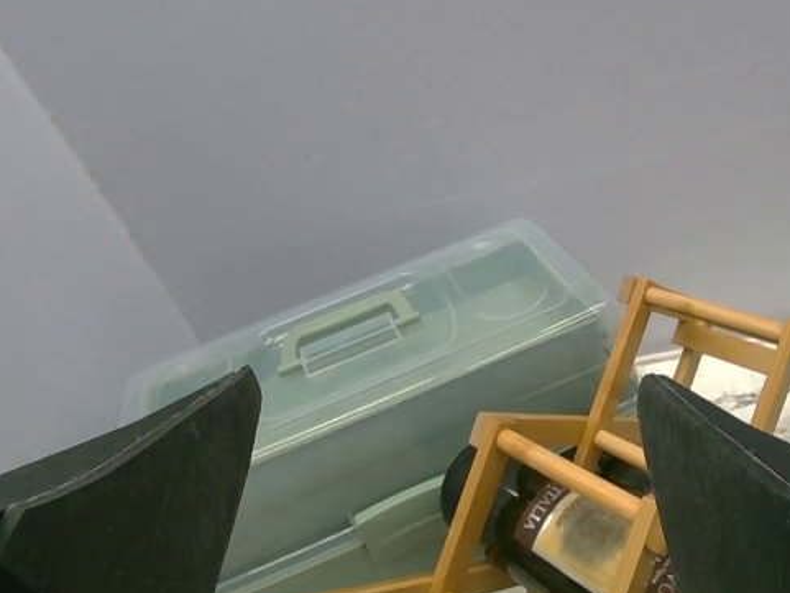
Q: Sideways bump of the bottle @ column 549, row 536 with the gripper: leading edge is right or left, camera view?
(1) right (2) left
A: 1
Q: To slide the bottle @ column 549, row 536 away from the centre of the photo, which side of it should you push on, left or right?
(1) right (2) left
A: 2
